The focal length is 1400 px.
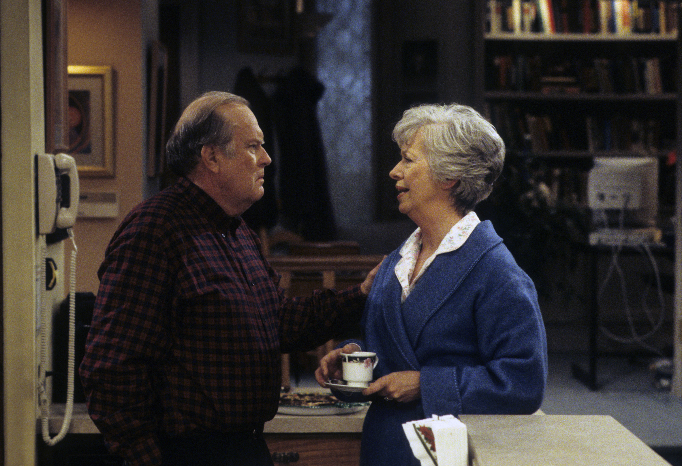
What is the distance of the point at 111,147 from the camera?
296 inches

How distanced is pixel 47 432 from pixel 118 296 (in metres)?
1.29

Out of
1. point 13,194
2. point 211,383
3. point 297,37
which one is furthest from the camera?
point 297,37

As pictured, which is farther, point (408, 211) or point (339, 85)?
point (339, 85)

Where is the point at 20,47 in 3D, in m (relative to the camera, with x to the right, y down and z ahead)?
(-0.87, -0.50, 3.79)

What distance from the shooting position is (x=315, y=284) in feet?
27.8

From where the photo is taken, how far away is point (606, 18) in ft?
37.9

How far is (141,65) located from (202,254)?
15.3 feet

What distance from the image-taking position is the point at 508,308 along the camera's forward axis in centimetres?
281

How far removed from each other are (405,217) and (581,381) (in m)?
2.17

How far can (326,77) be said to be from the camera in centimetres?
1120

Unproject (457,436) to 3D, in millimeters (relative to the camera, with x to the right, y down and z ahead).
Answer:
(185, 322, 2217)

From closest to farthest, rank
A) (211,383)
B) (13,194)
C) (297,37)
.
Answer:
1. (211,383)
2. (13,194)
3. (297,37)

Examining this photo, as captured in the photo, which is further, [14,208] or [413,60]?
[413,60]

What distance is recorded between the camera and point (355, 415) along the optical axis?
4262 millimetres

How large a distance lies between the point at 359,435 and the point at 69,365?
0.90 meters

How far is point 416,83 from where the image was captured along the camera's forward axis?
11.4 metres

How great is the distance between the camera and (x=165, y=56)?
869 centimetres

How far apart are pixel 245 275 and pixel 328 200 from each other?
276 inches

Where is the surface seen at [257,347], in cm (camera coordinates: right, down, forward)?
(-19, 26, 312)

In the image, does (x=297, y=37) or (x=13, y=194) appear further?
(x=297, y=37)

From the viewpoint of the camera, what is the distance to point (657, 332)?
38.5ft

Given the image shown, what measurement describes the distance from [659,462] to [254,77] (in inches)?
325
